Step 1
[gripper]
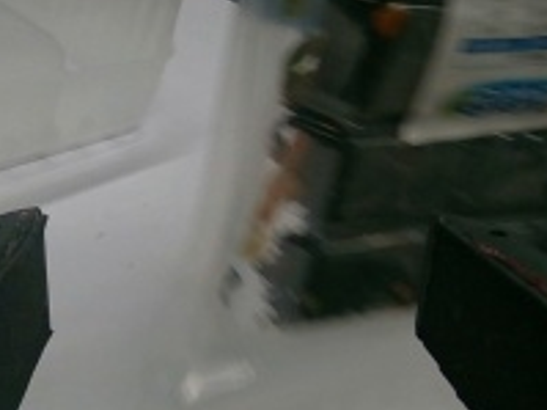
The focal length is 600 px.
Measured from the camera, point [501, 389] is 9.0 cm away.
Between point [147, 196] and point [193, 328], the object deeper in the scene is point [147, 196].
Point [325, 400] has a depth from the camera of 23.8 cm.
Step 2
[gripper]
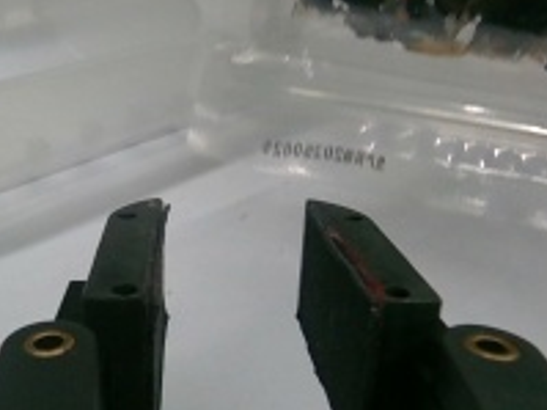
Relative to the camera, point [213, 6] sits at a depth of 34.6 cm.
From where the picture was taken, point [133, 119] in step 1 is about 34.2 cm away.
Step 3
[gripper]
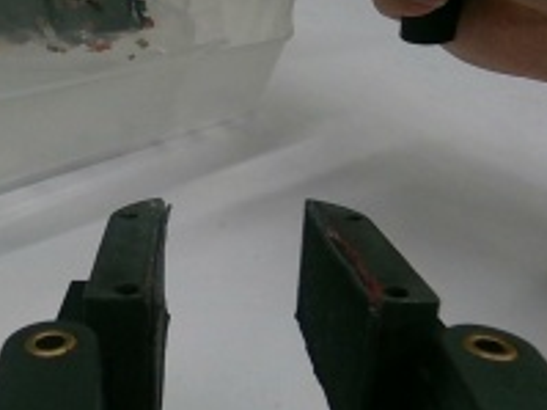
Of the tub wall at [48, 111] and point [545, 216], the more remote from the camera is point [545, 216].
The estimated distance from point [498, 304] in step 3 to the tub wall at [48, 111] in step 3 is 21.0 cm.
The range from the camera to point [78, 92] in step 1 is 28.6 cm.
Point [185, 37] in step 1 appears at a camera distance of 50.8 cm.
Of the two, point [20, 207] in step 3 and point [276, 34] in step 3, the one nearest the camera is point [20, 207] in step 3.
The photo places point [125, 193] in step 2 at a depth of 23.8 cm.
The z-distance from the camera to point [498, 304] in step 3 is 28.0 cm.
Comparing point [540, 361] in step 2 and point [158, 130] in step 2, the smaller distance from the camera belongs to point [540, 361] in step 2.
